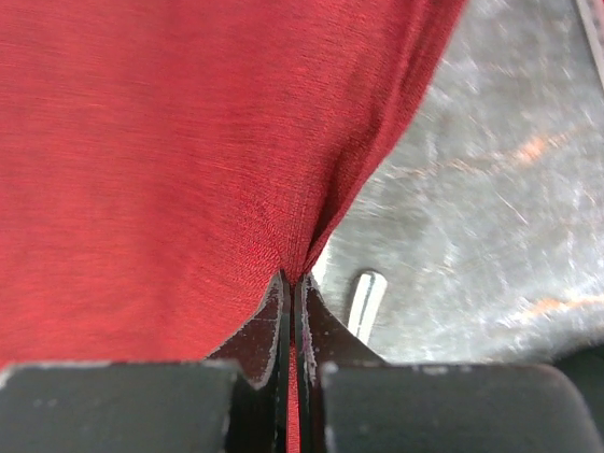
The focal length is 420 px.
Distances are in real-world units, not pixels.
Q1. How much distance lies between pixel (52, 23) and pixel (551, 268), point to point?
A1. 0.323 metres

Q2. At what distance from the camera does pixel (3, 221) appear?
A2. 0.233 metres

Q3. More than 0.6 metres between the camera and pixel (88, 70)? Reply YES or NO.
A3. NO

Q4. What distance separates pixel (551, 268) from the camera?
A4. 0.266 metres

